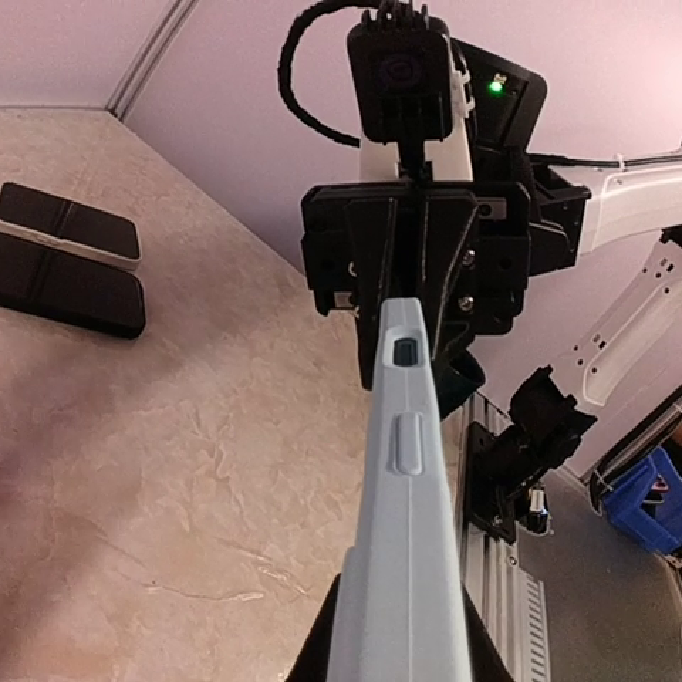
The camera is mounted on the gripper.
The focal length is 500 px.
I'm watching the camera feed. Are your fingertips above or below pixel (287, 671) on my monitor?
above

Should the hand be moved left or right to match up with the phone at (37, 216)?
left

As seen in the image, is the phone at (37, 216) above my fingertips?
yes

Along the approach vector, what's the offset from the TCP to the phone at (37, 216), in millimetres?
302 millimeters

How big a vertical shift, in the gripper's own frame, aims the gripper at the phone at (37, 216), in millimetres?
up by 30 millimeters

